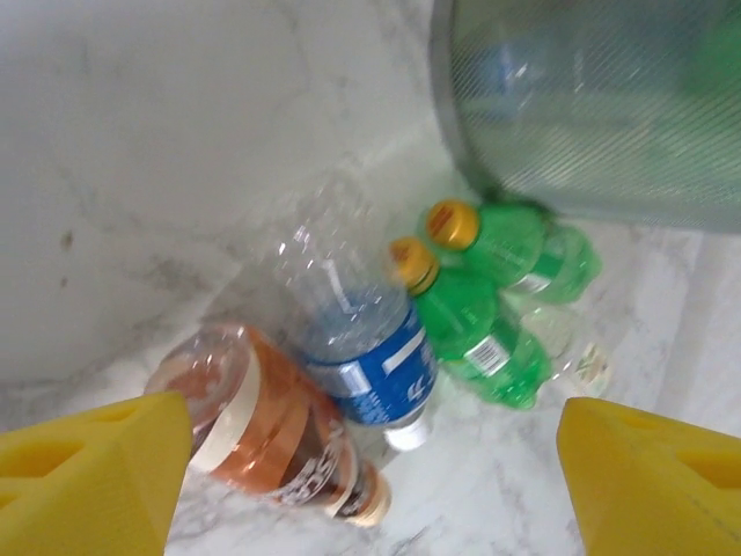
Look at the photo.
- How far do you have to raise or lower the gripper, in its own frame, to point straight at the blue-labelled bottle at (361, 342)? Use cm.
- Shift 6 cm down.
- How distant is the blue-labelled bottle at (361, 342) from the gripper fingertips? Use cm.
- roughly 11 cm
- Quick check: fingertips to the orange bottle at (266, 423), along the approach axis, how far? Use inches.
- The orange bottle at (266, 423) is 2 in ahead.
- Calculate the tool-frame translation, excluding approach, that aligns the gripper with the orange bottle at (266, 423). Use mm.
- It's 41 mm left and 62 mm down.
